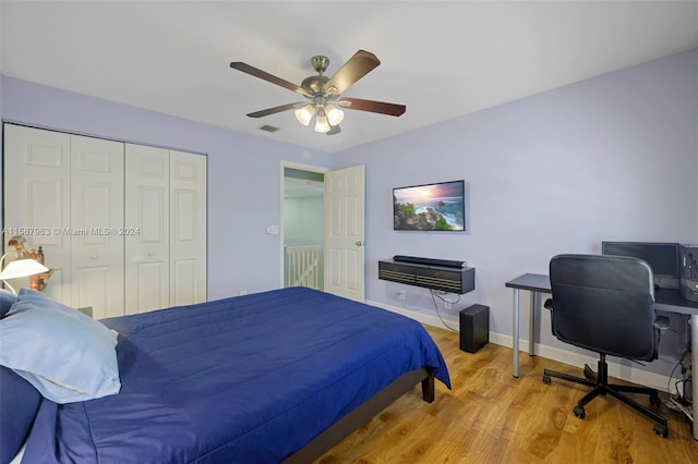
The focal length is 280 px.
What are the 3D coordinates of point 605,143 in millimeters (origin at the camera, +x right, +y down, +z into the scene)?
(2128, -737, 2344)

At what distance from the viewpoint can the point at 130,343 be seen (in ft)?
4.89

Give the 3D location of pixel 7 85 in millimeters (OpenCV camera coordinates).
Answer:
(-2786, -1195, 2305)

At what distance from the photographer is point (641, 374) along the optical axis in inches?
86.9

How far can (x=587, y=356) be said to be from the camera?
2459 millimetres

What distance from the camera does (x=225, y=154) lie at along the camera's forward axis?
3.54 m

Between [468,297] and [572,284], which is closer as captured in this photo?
[572,284]

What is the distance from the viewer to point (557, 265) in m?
1.95

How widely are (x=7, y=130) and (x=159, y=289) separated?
5.93 ft

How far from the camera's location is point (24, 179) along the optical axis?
2.38 m

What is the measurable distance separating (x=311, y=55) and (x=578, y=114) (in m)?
2.33

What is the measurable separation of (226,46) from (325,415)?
235cm

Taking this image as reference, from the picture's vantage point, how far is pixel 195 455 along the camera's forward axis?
34.8 inches

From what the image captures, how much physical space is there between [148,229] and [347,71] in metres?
2.66

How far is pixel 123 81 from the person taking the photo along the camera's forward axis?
7.86 feet

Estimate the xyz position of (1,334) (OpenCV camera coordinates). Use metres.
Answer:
(-1.13, 0.33, 0.92)

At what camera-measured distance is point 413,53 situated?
203cm

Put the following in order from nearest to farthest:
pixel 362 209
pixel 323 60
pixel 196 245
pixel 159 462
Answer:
pixel 159 462, pixel 323 60, pixel 196 245, pixel 362 209

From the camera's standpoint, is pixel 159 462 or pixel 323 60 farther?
pixel 323 60

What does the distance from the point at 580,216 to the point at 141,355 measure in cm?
330

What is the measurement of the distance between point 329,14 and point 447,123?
2.09 m

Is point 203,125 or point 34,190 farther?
point 203,125

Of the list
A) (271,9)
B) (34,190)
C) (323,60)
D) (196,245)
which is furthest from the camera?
(196,245)
